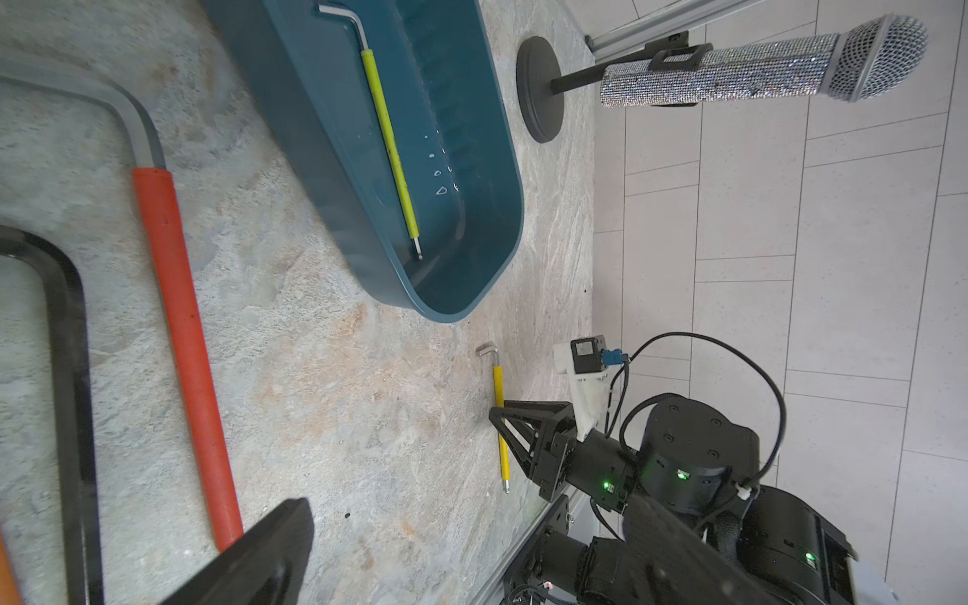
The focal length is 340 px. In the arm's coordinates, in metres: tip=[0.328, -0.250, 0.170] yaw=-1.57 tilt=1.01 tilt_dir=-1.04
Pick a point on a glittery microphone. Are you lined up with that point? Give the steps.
Glittery microphone: at (852, 66)
Spot straight below the gripper: (242, 411)
Error right in the image ≈ 0.289 m
Error up in the image ≈ 0.217 m
Image right, in the arm's axes = (cos(yaw), sin(yaw)) = (cos(-1.57), sin(-1.57)) = (0.001, -1.000)
Image up, in the arm's axes = (-sin(yaw), cos(yaw)) = (1.000, 0.001)
Move = error right · image right + error up · image up = 0.289 · (0.001, -1.000) + 0.217 · (1.000, 0.001) = (0.217, -0.289) m
New position = tip + move = (0.328, -0.250) + (0.217, -0.289) = (0.545, -0.539) m
Length of the move = √(0.217² + (-0.289)²) = 0.361 m
Lined up (within 0.02 m)? 0.361 ≥ 0.02, so no
